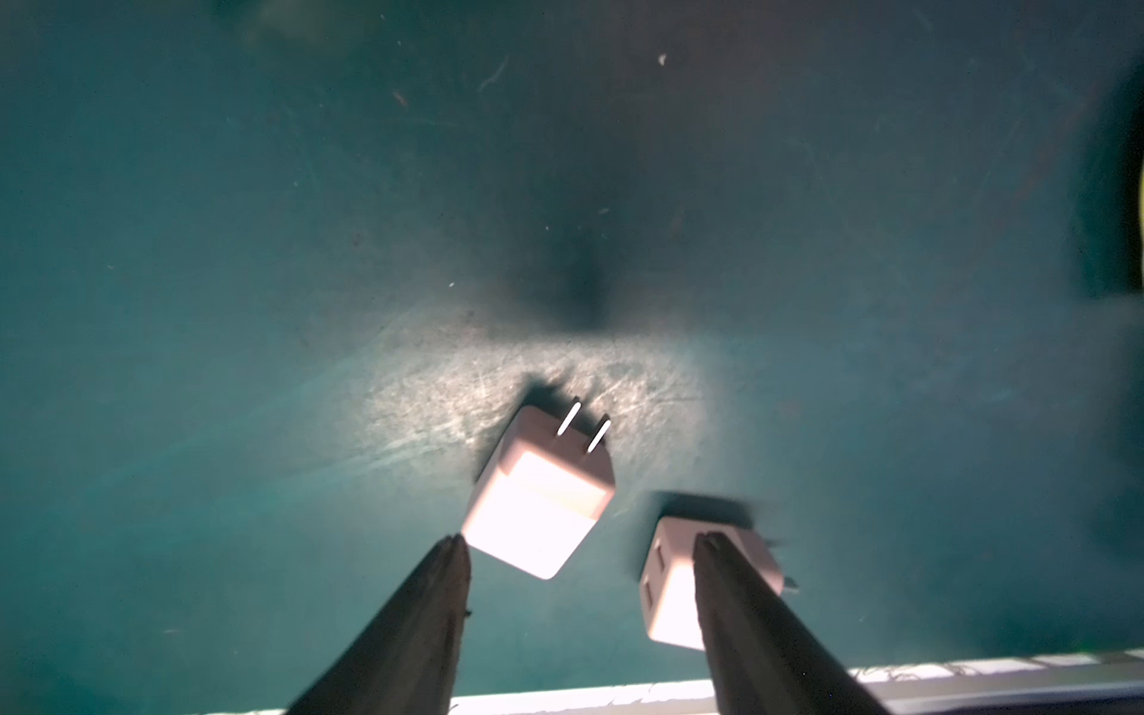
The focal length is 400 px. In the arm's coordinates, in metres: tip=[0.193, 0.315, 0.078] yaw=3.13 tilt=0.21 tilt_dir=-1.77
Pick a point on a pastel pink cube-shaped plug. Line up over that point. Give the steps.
Pastel pink cube-shaped plug: pixel (546, 485)
Going straight down, the gripper lands at: (565, 480)
Gap right in the picture ~ -0.006 m
Gap up in the picture ~ -0.002 m
Picture right, in the arm's axes = (cos(yaw), sin(yaw)) = (cos(3.13), sin(3.13)) = (-1.000, 0.012)
Picture up, in the arm's axes = (-sin(yaw), cos(yaw)) = (-0.012, -1.000)
Move = gap right * picture right + gap up * picture up = -0.006 * (-1.000, 0.012) + (-0.002) * (-0.012, -1.000) = (0.006, 0.002) m
Target = tip + move = (0.193, 0.315) + (0.006, 0.002) = (0.199, 0.317) m
Distance to move = sqrt(0.006**2 + 0.002**2) = 0.006 m
Lined up before moving (within 0.02 m)? 0.006 < 0.02, so yes
